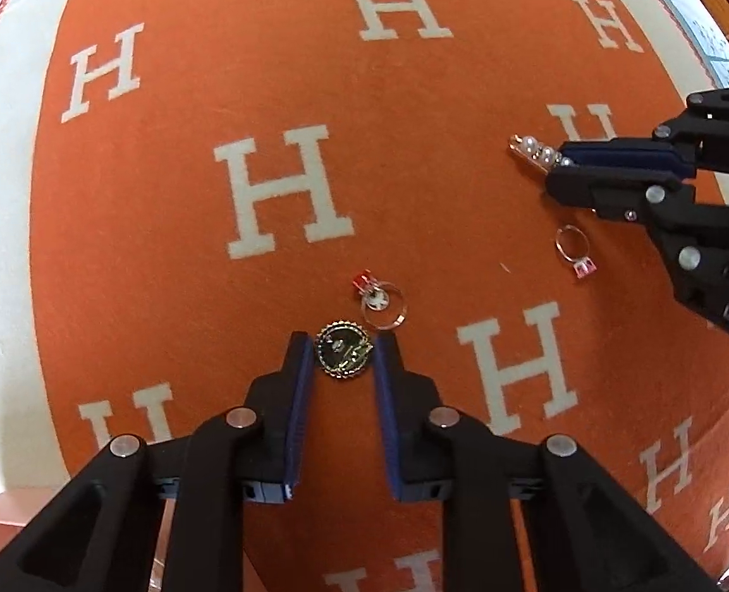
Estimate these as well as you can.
pixel (x=509, y=324) distance to camera: 138 mm
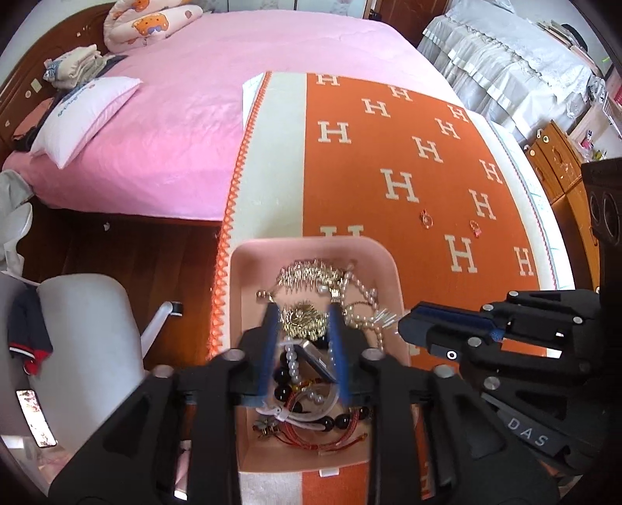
pixel (x=296, y=248) distance to camera: 189 mm
